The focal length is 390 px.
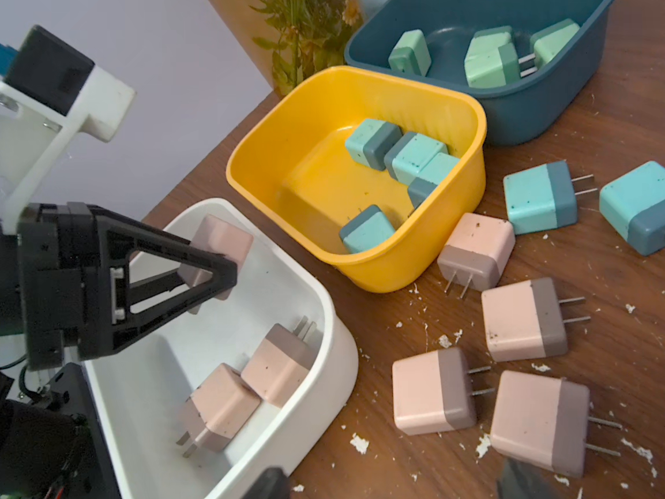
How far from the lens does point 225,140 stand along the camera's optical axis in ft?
2.13

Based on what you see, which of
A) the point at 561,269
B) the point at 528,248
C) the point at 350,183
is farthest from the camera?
the point at 350,183

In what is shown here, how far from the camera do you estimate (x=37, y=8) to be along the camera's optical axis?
19.77 inches

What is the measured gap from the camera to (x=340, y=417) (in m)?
0.28

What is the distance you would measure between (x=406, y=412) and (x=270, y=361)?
114 millimetres

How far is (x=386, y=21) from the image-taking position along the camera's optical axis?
462mm

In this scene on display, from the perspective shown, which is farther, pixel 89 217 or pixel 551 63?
pixel 551 63

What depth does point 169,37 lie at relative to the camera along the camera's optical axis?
568mm

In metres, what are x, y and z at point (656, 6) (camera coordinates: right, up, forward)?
(0.336, 0.236, 0.372)

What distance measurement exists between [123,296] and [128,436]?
122mm

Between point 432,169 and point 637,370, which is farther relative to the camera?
point 432,169

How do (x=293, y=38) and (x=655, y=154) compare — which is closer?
(x=655, y=154)

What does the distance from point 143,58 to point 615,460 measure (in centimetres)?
64.6

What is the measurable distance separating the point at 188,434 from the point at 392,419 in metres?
0.17

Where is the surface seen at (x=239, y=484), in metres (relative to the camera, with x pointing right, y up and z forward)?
(-0.051, -0.123, 0.221)

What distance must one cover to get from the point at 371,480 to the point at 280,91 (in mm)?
421

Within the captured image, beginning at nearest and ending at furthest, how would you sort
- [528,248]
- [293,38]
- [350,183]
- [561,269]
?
[561,269], [528,248], [350,183], [293,38]

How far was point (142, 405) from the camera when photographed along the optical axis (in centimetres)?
32.9

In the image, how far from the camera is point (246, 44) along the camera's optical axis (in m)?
0.46

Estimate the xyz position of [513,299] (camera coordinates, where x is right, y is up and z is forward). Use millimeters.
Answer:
(117, -30, 235)

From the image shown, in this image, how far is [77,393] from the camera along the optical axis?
1.369 feet

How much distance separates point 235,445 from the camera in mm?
304

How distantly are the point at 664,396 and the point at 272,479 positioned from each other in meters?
0.22
